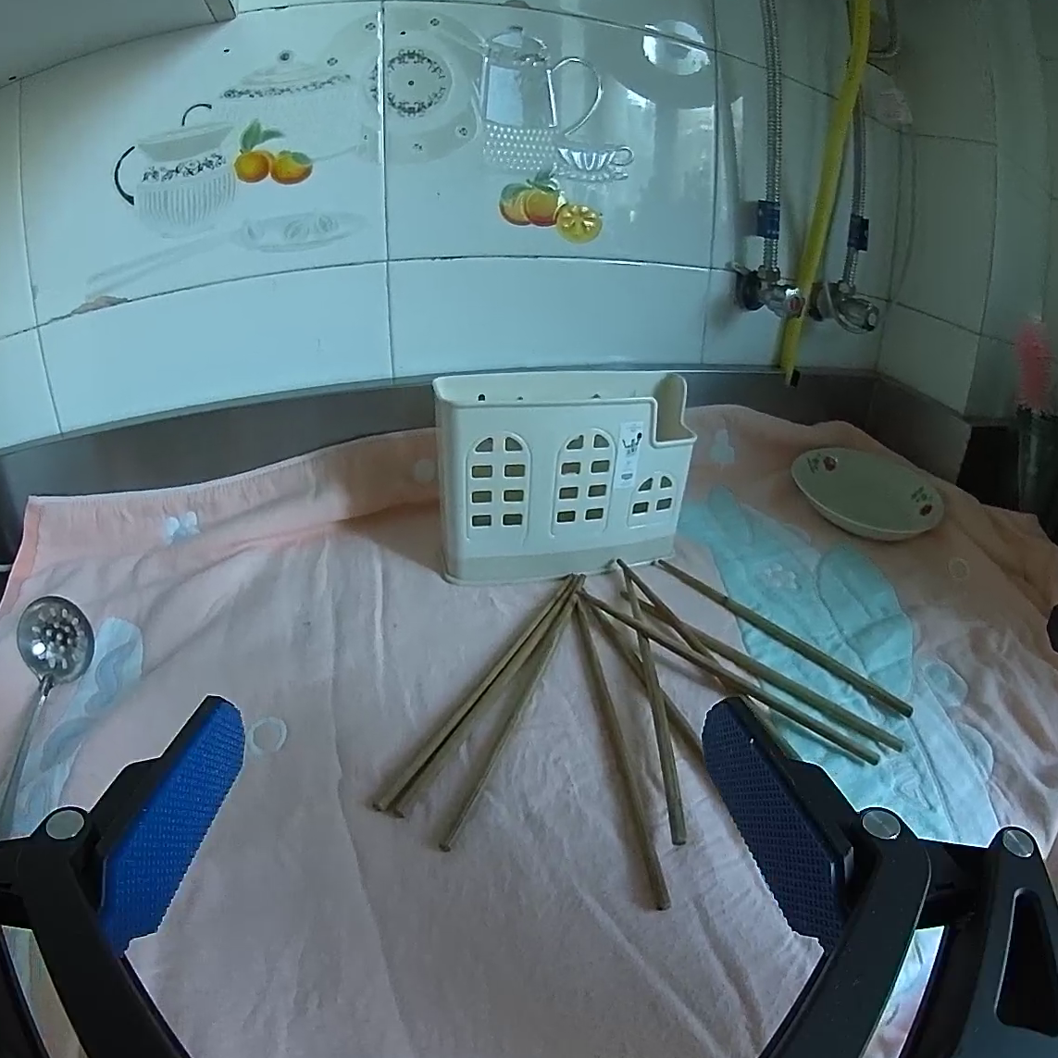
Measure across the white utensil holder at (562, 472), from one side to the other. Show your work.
Physical span ≈ 15.2 cm
Opposite edges: (561, 372), (574, 572)
Apparent span = √((574 - 561)² + (572 - 372)²) = 200 px
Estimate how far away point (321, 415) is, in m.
0.471
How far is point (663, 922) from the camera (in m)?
0.206
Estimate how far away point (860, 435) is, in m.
0.578
